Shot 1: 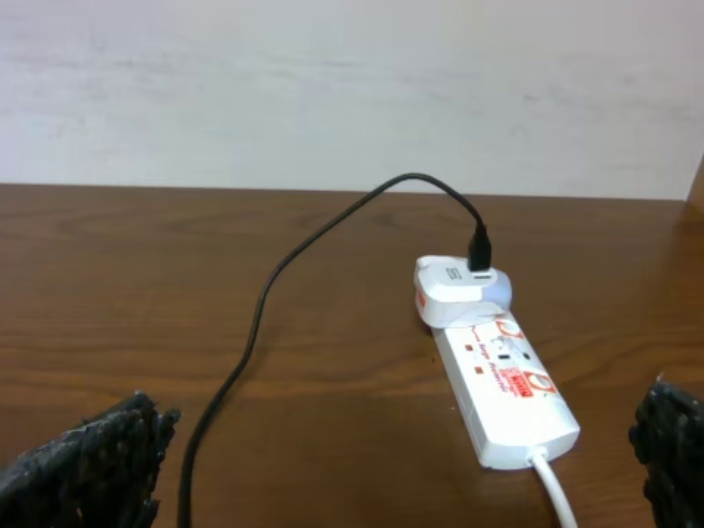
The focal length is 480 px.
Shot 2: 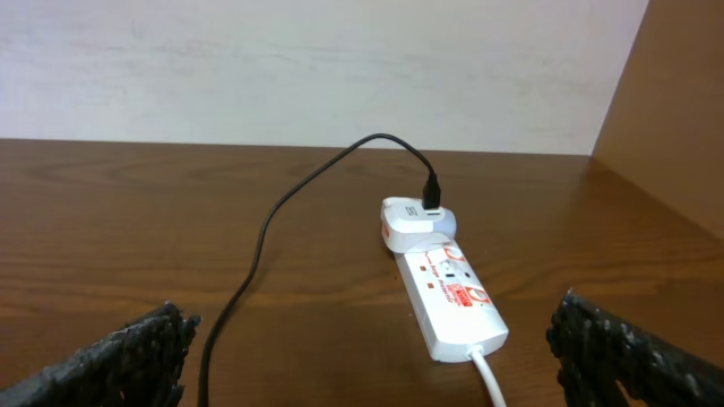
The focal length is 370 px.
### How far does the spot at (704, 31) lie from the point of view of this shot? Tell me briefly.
Roughly 18.8 in.

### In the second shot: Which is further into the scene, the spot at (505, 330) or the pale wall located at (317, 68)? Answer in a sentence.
The pale wall located at (317, 68) is more distant.

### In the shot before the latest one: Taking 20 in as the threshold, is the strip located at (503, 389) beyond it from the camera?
no

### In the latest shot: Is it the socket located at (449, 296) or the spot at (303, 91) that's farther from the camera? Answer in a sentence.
The spot at (303, 91) is deeper.

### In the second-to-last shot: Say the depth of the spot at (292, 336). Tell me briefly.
Close to 14.8 in.

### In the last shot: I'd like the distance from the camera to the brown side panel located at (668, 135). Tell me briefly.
Close to 20.8 in.

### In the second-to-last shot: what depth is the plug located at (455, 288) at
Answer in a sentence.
It's 13.4 in away.

